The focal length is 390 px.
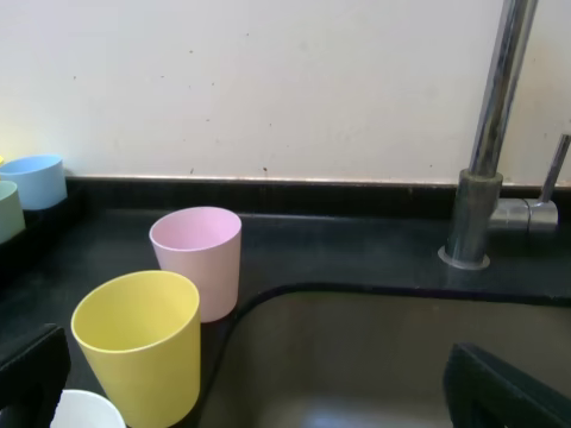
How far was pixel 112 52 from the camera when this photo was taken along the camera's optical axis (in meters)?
0.47

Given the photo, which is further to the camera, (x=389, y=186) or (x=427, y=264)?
(x=389, y=186)

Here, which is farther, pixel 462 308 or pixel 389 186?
pixel 389 186

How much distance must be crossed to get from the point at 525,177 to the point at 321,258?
0.28 metres

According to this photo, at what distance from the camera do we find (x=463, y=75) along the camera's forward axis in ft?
1.49

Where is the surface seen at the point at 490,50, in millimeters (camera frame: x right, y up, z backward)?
(222, 178, -442)

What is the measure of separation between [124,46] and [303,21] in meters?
0.22

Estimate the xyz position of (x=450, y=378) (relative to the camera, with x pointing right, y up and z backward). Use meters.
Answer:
(0.042, -0.042, -0.102)

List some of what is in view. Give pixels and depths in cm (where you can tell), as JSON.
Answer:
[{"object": "pink cup", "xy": [200, 260], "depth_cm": 30.9}, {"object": "yellow cup", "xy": [140, 339]}]

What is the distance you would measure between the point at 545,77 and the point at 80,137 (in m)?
0.58

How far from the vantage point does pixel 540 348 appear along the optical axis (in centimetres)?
32.6

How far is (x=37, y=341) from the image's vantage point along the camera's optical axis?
78 mm

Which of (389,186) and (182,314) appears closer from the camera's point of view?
(182,314)

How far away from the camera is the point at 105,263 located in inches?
17.62

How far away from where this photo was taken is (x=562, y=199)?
49.1 cm

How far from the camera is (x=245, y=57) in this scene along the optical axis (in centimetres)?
46.5

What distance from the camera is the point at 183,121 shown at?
0.51 meters

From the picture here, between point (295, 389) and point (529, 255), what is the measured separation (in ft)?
1.02
